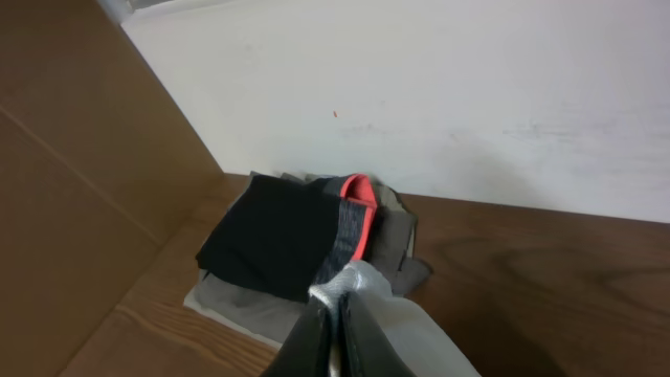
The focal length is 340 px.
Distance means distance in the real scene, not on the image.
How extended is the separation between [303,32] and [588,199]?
452 millimetres

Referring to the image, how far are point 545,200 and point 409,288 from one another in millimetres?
241

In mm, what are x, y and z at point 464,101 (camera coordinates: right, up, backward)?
(161, 112, -432)

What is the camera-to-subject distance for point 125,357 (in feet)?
1.749

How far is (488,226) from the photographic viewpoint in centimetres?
51.5

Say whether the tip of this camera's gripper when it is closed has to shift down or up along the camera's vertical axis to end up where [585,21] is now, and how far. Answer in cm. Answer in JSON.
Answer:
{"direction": "up", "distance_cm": 19.4}

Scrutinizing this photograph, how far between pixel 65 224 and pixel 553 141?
2.358ft

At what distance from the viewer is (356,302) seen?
0.272ft

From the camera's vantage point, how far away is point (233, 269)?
479 mm

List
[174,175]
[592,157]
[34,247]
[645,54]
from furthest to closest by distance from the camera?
[174,175] > [34,247] > [592,157] > [645,54]

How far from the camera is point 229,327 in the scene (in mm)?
518

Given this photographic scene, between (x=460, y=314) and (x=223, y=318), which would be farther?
(x=223, y=318)

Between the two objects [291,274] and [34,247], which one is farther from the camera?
[34,247]

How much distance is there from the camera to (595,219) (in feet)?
1.559

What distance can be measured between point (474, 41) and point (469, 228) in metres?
0.274

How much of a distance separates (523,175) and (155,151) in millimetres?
641

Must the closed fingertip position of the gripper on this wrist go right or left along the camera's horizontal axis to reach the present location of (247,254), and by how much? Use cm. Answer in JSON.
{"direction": "left", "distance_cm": 12.7}

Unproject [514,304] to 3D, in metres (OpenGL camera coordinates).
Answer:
(0.225, -0.146, -0.429)

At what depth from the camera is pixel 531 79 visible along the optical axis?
1.244ft

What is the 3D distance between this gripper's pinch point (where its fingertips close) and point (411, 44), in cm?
38.3

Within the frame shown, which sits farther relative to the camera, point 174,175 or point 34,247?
point 174,175

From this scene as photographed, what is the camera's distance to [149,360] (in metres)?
0.518

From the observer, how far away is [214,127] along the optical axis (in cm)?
69.1

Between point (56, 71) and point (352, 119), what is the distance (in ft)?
1.468

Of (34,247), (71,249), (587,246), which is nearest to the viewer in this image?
(587,246)

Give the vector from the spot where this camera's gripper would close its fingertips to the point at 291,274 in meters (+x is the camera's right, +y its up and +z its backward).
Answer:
(-0.060, -0.079, -0.351)

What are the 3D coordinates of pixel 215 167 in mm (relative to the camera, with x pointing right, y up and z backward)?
(-284, 51, -787)
